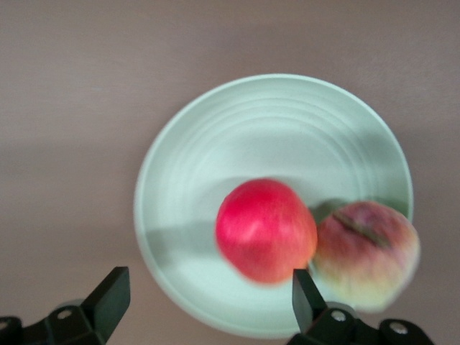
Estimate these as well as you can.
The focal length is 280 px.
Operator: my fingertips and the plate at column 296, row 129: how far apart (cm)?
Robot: 14.0 cm
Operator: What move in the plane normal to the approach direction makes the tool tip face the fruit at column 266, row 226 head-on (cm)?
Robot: 3.5 cm to the right, 1.9 cm up
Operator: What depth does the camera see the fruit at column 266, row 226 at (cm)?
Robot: 19.4 cm
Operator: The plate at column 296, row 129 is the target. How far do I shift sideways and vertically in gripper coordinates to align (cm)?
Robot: 6.7 cm to the right, 8.8 cm up
